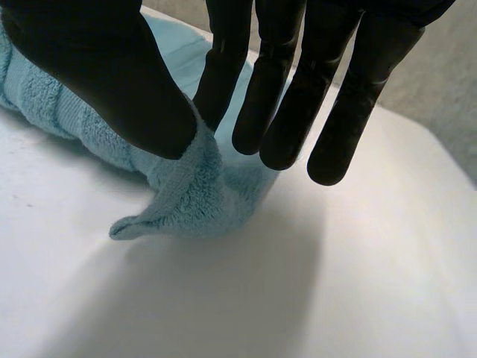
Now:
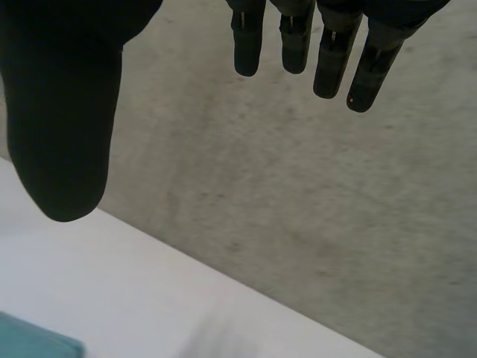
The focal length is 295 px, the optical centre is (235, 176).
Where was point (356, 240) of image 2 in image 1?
out of view
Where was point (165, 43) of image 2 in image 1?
out of view
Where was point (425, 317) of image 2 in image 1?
[460, 67]
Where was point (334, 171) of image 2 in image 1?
out of view
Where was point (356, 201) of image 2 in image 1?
out of view
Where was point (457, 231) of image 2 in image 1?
out of view
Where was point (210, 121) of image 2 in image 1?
out of view
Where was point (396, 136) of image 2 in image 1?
out of view
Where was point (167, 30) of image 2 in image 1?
out of view
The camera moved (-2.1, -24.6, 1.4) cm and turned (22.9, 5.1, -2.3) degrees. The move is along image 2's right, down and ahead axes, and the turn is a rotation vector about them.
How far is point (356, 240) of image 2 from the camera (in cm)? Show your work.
In image 1: out of view, so can't triangulate
Estimated depth ≈ 62.2 cm
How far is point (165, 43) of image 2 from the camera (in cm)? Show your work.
In image 1: out of view, so can't triangulate
Estimated depth ≈ 67.7 cm
